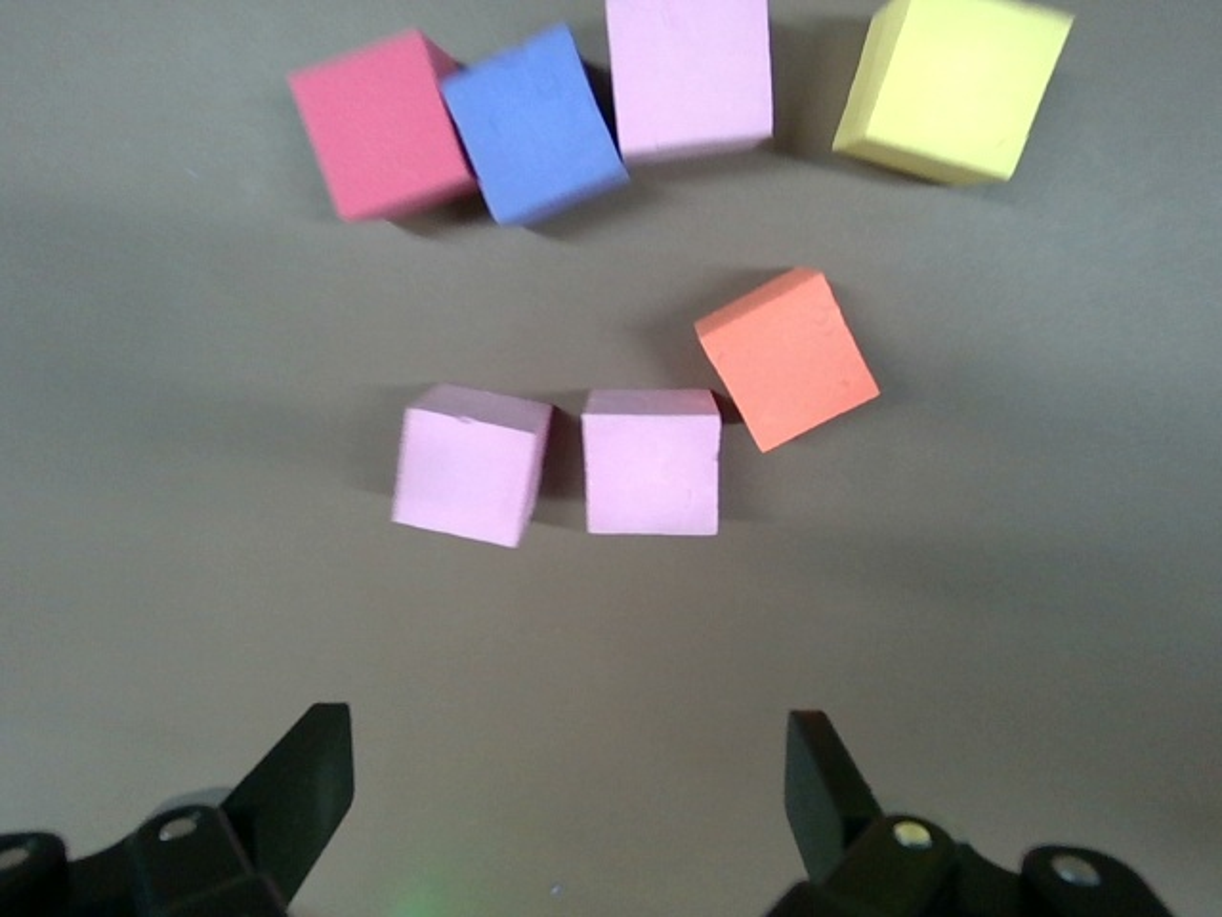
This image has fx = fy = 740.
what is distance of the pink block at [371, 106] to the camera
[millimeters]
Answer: 308 mm.
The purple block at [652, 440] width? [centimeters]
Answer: 6.1 cm.
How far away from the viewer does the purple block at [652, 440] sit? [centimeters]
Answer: 34.6 cm.
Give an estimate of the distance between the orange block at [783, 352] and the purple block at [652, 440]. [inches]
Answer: 2.8 in.
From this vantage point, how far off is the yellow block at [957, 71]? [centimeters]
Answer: 29.2 cm.
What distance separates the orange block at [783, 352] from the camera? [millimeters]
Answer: 330 mm.
